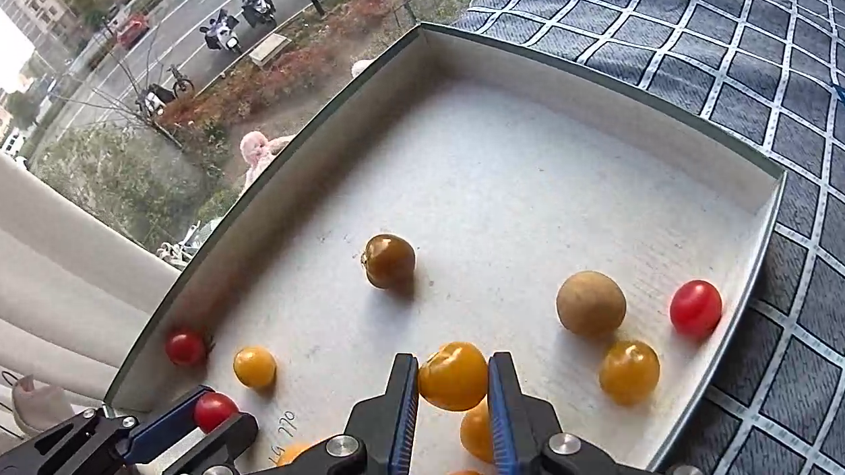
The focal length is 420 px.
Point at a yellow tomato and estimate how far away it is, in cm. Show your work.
Position in the image: (454, 375)
Edge pixels: (453, 342), (453, 410)
Size in pixels = 410 - 342 = 68 px
True size ≈ 2.0 cm
Distance = focal length × true size / size in pixels = 420 × 2.0 / 68 = 12.4 cm
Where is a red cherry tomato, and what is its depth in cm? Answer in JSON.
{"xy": [184, 345], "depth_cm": 17.9}
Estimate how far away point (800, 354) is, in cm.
12.5
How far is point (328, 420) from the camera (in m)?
0.162
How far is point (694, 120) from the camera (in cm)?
14.7
